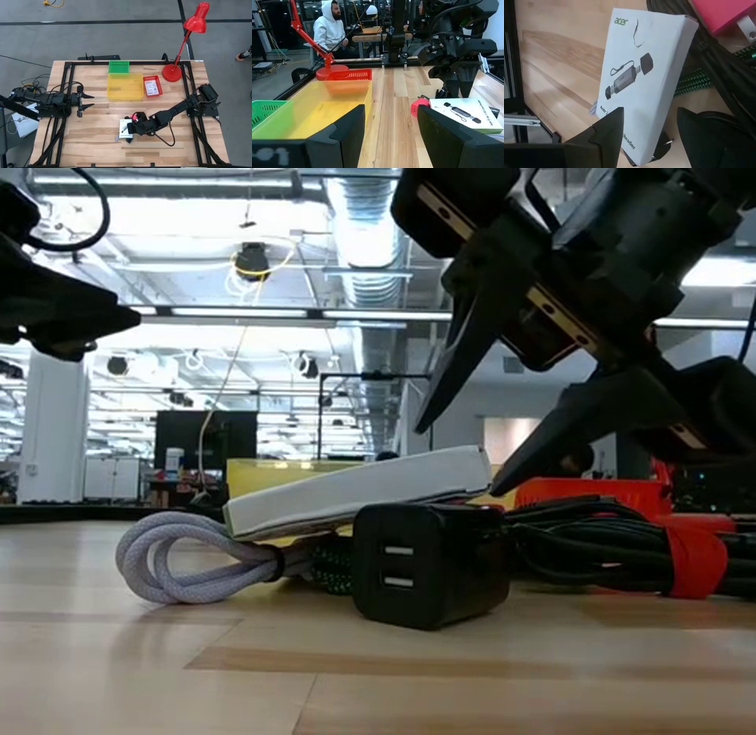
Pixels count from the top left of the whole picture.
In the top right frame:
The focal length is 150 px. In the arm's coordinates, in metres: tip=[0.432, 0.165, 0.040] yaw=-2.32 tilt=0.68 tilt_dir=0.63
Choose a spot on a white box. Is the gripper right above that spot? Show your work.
White box: at (643, 81)
Going straight down, the gripper lands at: (652, 112)
Error right in the picture ≈ -0.011 m
Error up in the picture ≈ 0.021 m
Picture right, in the arm's axes = (cos(yaw), sin(yaw)) = (cos(-2.32), sin(-2.32)) = (-0.681, -0.732)
Picture up, in the arm's axes = (-sin(yaw), cos(yaw)) = (0.732, -0.681)
Move = error right * picture right + error up * picture up = -0.011 * (-0.681, -0.732) + 0.021 * (0.732, -0.681) = (0.023, -0.006) m
New position = tip + move = (0.432, 0.165) + (0.023, -0.006) = (0.455, 0.159) m
Distance to move = sqrt(0.023^2 + (-0.006)^2) = 0.024 m
Lined up (within 0.02 m)? 0.024 >= 0.02, so no
